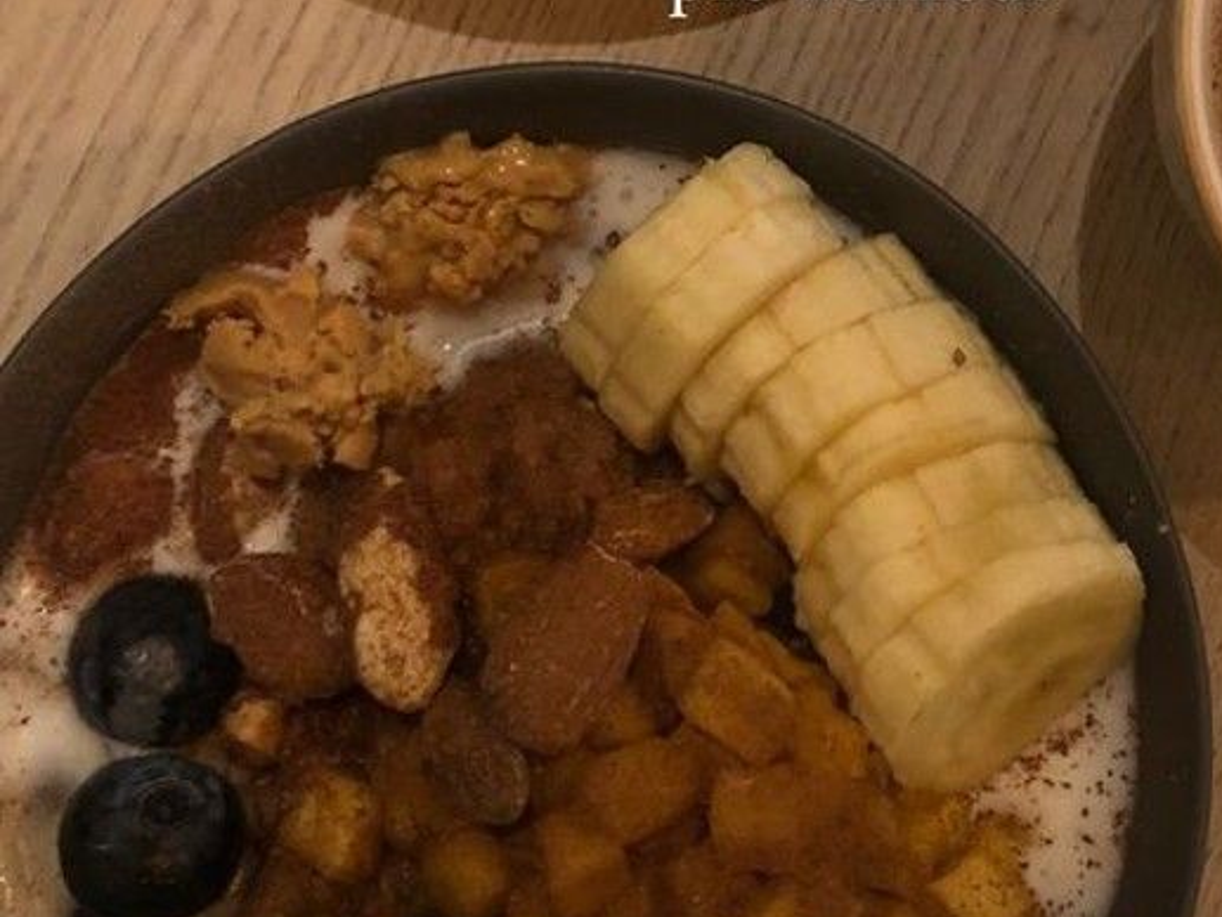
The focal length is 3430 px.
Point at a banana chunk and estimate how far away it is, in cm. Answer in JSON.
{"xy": [785, 339], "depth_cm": 35.8}
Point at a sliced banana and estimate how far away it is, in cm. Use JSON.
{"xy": [991, 658], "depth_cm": 35.0}
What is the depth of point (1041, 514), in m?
0.357
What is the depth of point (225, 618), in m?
0.359
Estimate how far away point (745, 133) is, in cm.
37.1
